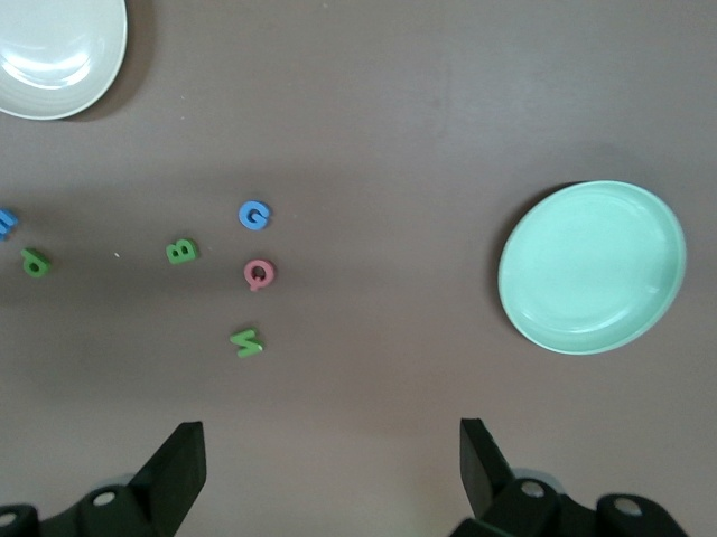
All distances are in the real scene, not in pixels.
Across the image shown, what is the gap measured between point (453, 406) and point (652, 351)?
24.8 cm

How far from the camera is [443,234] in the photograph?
48.2cm

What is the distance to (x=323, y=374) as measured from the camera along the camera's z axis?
53.5cm

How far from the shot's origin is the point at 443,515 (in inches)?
23.41

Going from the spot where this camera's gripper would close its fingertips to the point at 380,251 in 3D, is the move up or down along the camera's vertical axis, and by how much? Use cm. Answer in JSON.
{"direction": "up", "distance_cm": 8.1}

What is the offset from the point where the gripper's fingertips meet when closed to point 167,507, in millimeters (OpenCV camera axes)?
(-43, 6, -44)

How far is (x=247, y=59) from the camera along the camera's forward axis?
43.4 centimetres

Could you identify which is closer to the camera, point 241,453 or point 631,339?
point 631,339

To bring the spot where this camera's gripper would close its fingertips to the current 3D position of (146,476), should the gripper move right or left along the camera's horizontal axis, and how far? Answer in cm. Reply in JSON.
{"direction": "left", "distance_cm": 4.7}

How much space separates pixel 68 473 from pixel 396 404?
45.9cm

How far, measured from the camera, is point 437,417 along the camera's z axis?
21.63 inches

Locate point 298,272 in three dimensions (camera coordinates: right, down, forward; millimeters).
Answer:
(-72, 2, 498)

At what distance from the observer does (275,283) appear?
1.650ft

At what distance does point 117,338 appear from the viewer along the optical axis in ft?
1.726

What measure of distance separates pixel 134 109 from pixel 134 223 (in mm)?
122

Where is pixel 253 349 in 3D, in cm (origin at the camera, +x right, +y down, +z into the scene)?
(-12.8, 9.5, 51.8)

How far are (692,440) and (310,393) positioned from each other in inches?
19.44

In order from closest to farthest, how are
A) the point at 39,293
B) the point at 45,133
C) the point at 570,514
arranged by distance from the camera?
the point at 570,514, the point at 45,133, the point at 39,293

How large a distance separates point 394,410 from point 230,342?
221 millimetres

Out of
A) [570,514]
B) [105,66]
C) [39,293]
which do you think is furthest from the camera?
[39,293]

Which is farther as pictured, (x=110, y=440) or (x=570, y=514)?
(x=110, y=440)

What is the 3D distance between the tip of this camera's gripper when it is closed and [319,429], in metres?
0.422

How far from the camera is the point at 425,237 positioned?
19.03 inches

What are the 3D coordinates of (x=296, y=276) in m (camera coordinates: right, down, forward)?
(-0.075, 0.008, 0.500)

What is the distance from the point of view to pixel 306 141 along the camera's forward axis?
0.456 m

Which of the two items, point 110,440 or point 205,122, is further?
point 110,440

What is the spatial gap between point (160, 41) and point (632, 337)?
1.946ft
